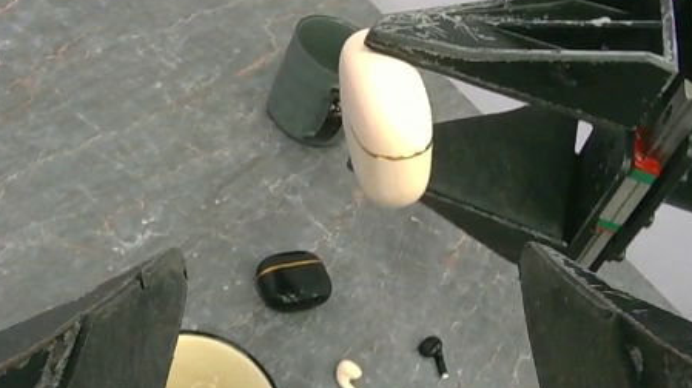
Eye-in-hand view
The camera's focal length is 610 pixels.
Q: For the black oval case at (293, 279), what's the left/right correction for the gripper? Tell me briefly.
A: About 4.5 centimeters left.
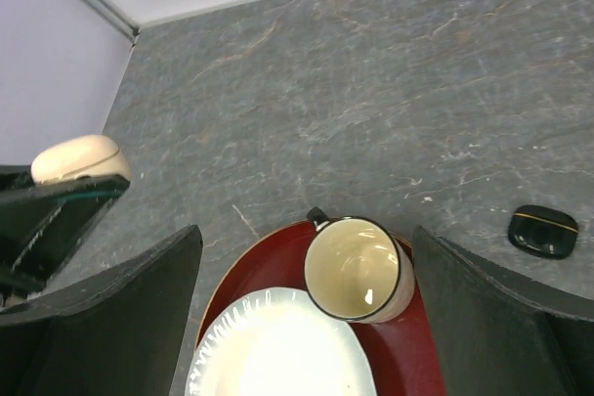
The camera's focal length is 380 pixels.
Q: For the black charging case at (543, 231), what's the left/right correction for the gripper? Tell me briefly.
A: About 20.8 centimeters right.
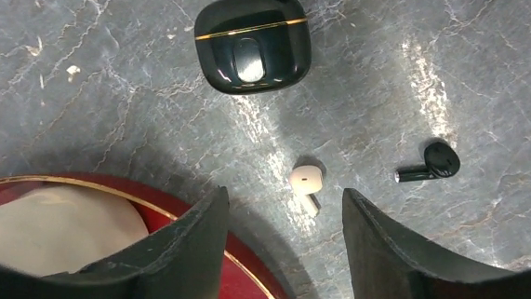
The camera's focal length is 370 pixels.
Q: For the shut black case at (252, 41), what's the left/right correction for the gripper? Tell me briefly.
A: About 1.4 centimeters left.
